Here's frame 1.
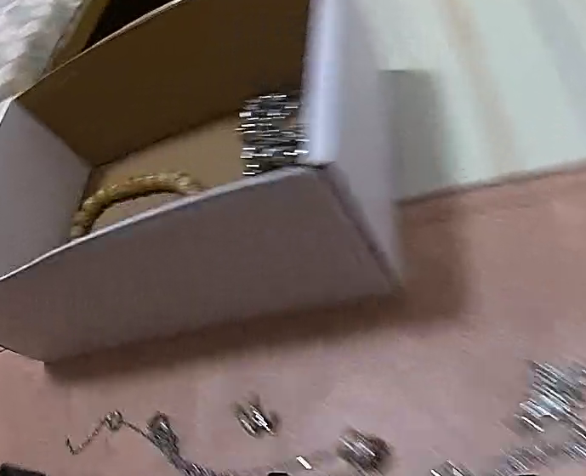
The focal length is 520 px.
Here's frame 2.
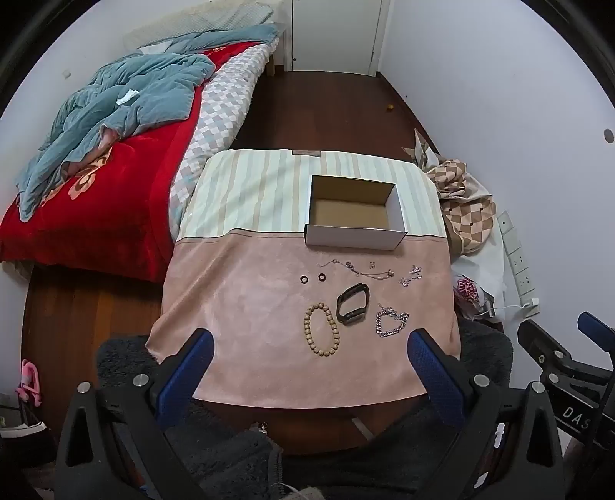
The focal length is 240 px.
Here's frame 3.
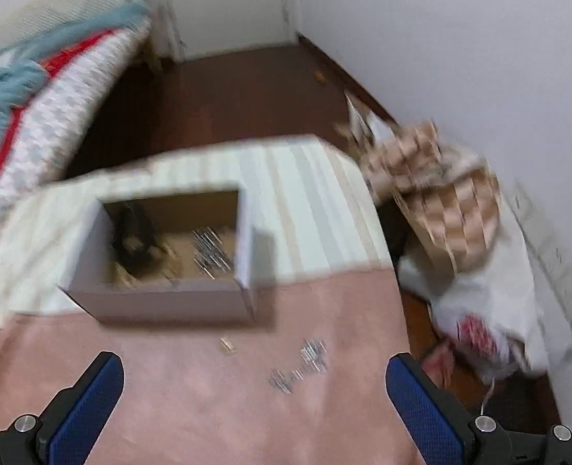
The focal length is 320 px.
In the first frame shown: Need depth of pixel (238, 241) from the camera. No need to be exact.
~14 cm
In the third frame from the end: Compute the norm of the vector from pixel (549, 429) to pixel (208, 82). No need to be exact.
~21 cm
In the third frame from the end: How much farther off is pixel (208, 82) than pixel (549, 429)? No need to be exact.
~12 cm
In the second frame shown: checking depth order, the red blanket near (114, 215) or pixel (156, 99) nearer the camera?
The red blanket near (114, 215)
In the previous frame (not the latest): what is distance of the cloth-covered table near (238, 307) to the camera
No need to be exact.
~39 cm
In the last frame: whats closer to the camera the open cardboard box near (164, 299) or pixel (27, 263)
The open cardboard box near (164, 299)
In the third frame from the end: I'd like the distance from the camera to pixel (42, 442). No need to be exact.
~21 cm
